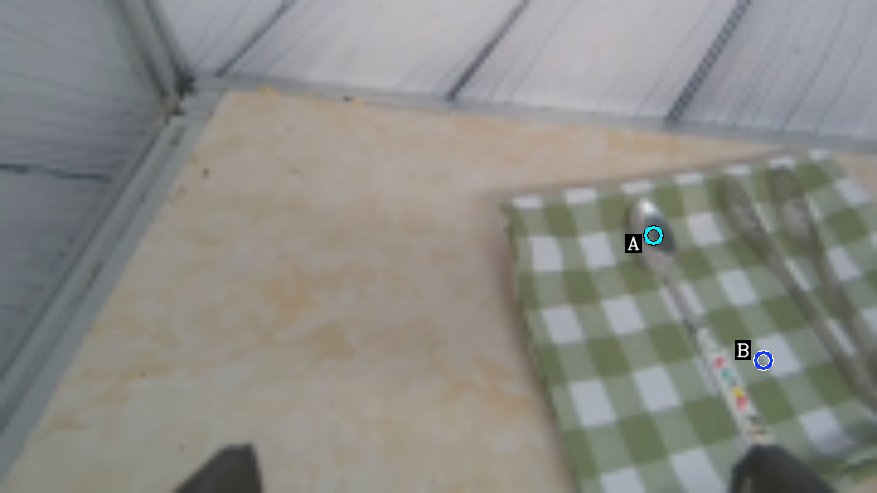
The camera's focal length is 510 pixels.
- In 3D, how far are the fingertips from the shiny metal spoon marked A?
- 12 inches
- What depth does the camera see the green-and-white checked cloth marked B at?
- 13 inches
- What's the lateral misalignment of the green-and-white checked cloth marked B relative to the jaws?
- right by 7 inches
